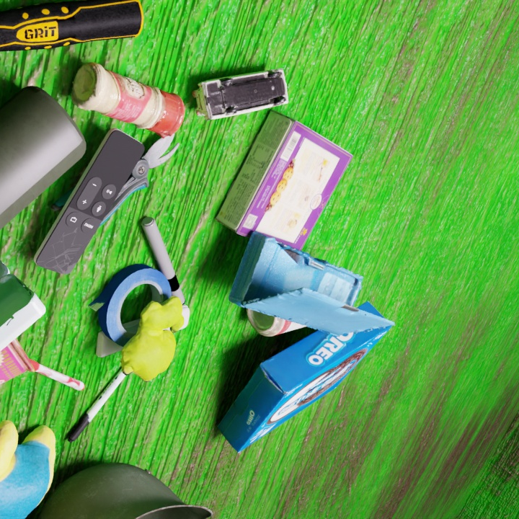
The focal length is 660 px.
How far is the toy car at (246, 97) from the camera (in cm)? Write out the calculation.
Edges: (196, 102), (287, 86)
Real size: about 9.5 cm
Size in the image = sqrt((287 - 196)^2 + (102 - 86)^2) = 92 px
Depth = focal length * real size / size in the image = 660 * 9.5 / 92 = 68.2 cm
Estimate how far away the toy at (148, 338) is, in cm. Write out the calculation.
Edges: (177, 297), (136, 375)
Real size: about 9.8 cm
Size in the image = sqrt((177 - 136)^2 + (375 - 297)^2) = 88 px
Depth = focal length * real size / size in the image = 660 * 9.8 / 88 = 73.5 cm
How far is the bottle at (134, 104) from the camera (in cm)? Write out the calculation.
Edges: (73, 80), (183, 119)
Real size: about 10.5 cm
Size in the image = sqrt((183 - 73)^2 + (119 - 80)^2) = 117 px
Depth = focal length * real size / size in the image = 660 * 10.5 / 117 = 59.2 cm
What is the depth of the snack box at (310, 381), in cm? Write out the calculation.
Edges: (225, 439), (389, 327)
Real size: about 29.8 cm
Size in the image = sqrt((389 - 225)^2 + (439 - 327)^2) = 199 px
Depth = focal length * real size / size in the image = 660 * 29.8 / 199 = 98.8 cm
